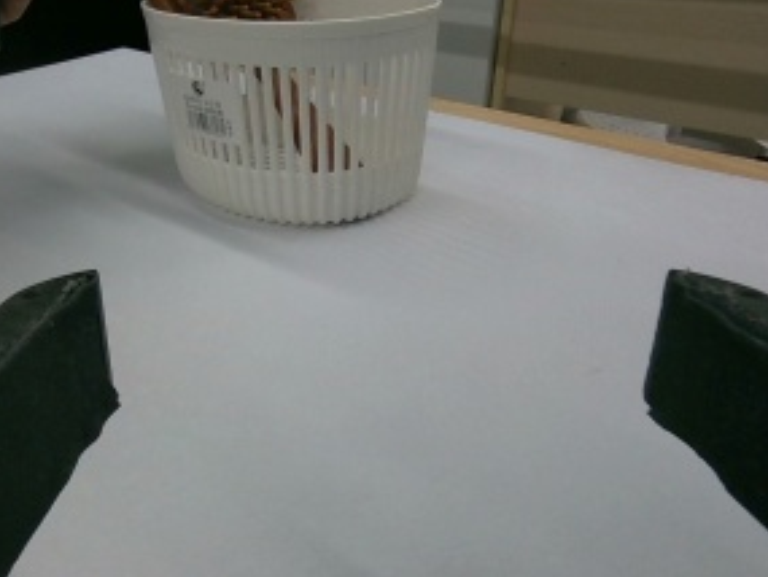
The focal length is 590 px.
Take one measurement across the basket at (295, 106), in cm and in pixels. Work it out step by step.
Real size ≈ 14.2 cm
Edge pixels: (170, 134), (432, 62)
Size in the image = sqrt((432 - 170)^2 + (134 - 62)^2) = 272 px
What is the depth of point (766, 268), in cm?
26.2
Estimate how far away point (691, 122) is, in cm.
127.2
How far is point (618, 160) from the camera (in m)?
0.373
